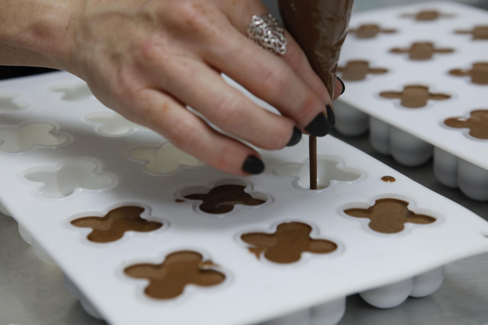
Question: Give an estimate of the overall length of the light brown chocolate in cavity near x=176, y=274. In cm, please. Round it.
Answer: 4 cm

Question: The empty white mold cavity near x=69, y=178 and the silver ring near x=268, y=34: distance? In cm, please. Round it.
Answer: 15 cm

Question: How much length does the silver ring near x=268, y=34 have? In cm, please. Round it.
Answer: 2 cm

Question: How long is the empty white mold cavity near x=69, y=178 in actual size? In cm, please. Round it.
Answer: 5 cm

